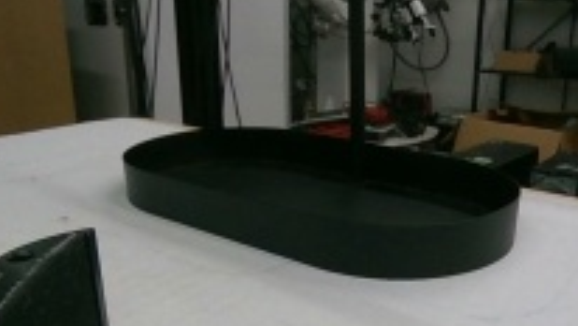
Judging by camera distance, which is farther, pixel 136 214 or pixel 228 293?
pixel 136 214

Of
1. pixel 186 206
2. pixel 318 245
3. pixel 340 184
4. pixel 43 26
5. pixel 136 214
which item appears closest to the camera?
pixel 318 245

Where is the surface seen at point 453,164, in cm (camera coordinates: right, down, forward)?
(11.5, 0.1, 42.1)

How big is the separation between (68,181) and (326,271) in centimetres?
27.2

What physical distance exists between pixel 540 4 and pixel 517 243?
2844 mm

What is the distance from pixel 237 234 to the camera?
0.36 metres

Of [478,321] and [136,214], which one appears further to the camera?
[136,214]

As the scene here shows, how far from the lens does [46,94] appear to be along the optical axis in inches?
59.63

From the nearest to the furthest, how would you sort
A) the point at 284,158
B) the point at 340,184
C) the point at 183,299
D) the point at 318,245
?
the point at 183,299 → the point at 318,245 → the point at 340,184 → the point at 284,158

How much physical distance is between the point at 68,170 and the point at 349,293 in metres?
0.33

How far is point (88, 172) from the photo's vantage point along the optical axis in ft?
1.74

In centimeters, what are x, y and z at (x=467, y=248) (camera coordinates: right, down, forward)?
(9.2, 4.4, 30.8)

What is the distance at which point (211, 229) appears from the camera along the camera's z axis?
14.80 inches

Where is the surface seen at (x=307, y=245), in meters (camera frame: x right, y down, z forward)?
(0.010, 0.045, 0.326)

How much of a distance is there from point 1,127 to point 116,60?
1.549 feet

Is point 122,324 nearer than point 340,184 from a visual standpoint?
Yes

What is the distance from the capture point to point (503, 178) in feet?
1.24

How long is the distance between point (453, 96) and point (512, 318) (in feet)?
9.92

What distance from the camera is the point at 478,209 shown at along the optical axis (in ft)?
1.30

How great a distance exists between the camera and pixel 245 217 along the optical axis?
1.159ft

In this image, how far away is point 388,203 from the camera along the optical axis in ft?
1.39

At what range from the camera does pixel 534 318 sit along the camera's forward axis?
0.859 feet

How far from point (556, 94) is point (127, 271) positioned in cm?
285.0
